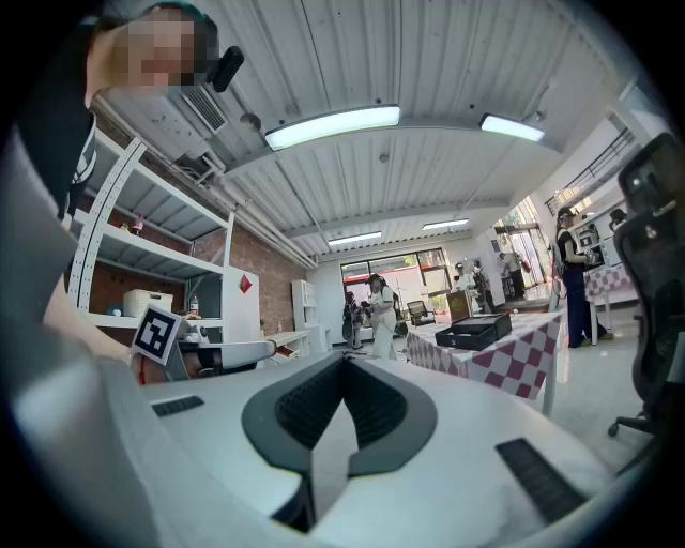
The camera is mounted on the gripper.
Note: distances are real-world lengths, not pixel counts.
From pixel [232, 166] to pixel [420, 300] it is 17.0 feet.
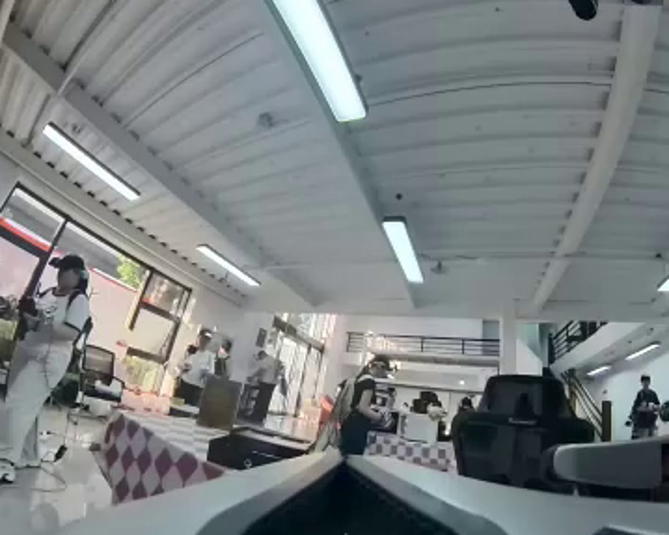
From pixel [436, 118] to pixel [573, 133] it is 3.4 feet.
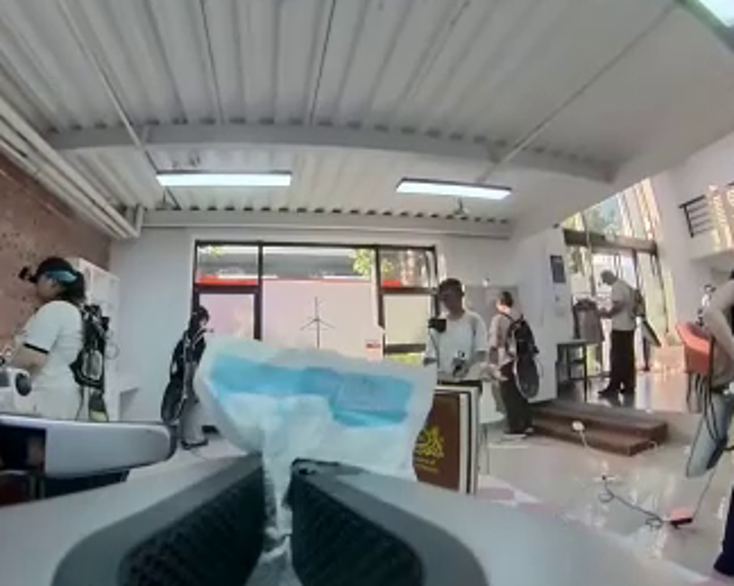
From pixel [69, 89] to pixel [560, 252] it is 21.0 feet.
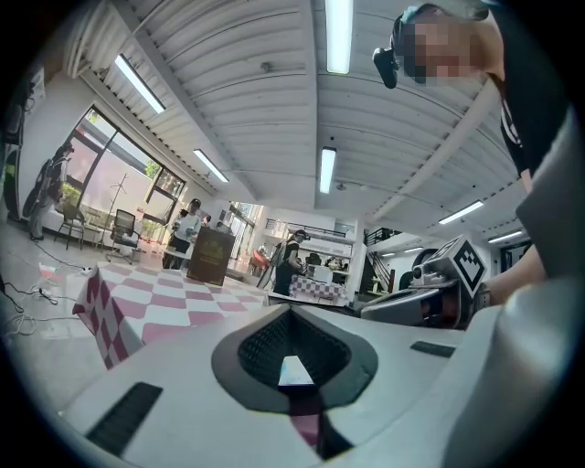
From pixel [397, 128] to pixel [382, 239] it is 14.0 feet.
